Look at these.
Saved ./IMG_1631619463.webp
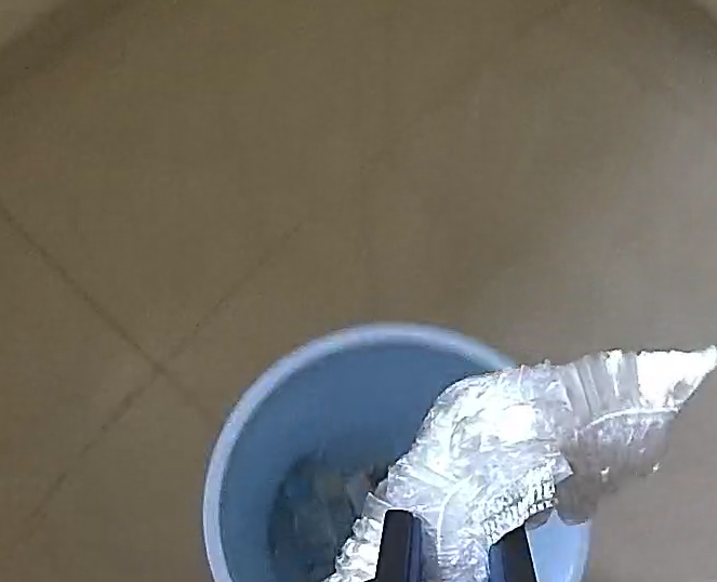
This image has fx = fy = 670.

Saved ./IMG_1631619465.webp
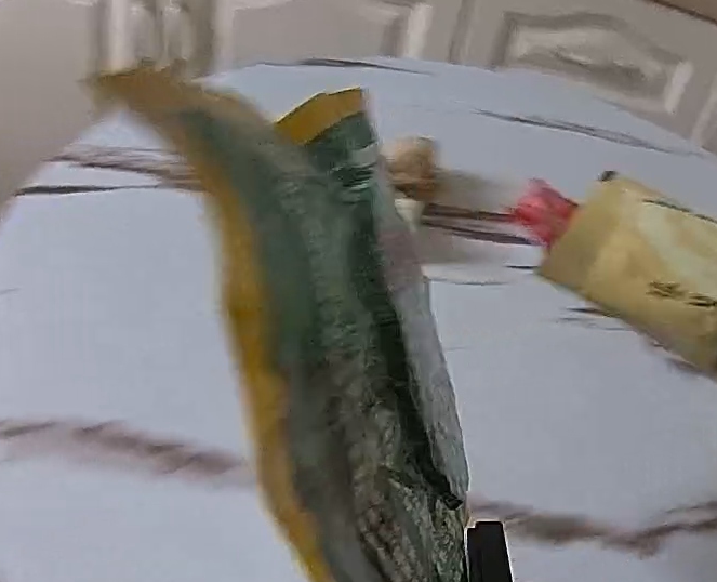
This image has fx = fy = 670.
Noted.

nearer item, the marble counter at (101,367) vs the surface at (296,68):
The marble counter at (101,367)
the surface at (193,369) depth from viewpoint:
27.8 centimeters
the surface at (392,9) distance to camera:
98.5 centimeters
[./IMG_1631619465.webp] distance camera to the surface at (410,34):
101.1 centimeters
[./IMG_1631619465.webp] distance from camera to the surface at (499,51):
103.1 centimeters
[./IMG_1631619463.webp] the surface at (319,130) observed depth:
92.5 centimeters
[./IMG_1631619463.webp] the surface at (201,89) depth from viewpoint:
94.3 centimeters
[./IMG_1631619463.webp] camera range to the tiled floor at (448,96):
96.9 centimeters
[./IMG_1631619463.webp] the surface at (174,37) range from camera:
98.4 centimeters
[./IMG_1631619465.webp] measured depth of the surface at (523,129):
53.6 centimeters
